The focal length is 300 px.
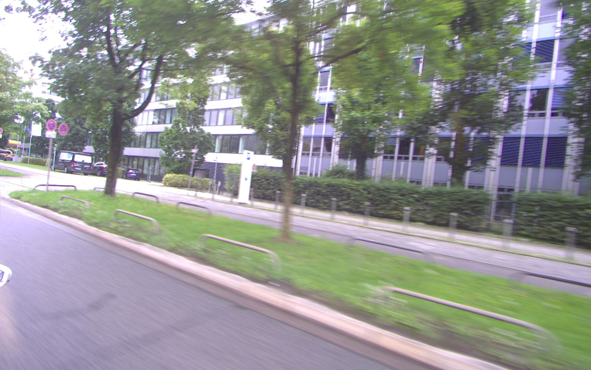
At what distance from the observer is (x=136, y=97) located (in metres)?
11.6

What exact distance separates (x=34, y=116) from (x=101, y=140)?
1755cm

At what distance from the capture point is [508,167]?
20995mm

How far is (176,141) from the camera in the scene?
1190 inches

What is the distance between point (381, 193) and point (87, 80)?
45.9 feet

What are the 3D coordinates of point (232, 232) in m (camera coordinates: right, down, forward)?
(-1.67, 0.99, 7.89)

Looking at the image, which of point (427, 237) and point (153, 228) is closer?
point (153, 228)

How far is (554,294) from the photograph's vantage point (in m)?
5.10

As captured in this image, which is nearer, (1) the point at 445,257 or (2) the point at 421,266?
(2) the point at 421,266

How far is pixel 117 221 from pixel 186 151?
27517 millimetres

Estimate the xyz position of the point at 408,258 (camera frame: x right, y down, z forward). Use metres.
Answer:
(2.48, 1.39, 6.73)

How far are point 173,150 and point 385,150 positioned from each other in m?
21.2

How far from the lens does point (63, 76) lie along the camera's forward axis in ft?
33.9

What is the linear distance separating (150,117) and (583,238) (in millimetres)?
47396

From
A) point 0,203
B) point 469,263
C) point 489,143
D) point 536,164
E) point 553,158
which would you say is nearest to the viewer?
point 469,263

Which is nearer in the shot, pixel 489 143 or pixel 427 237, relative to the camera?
pixel 427 237

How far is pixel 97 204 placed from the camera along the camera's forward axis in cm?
1037

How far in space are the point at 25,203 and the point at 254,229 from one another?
7.65 meters

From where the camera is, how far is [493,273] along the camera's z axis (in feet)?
20.8

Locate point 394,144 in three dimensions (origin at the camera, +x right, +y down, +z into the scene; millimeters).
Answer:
(6593, -3167, 20527)

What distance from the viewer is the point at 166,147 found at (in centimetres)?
3153

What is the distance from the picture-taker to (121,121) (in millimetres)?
11959

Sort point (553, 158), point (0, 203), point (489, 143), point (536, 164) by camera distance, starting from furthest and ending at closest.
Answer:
1. point (553, 158)
2. point (536, 164)
3. point (489, 143)
4. point (0, 203)
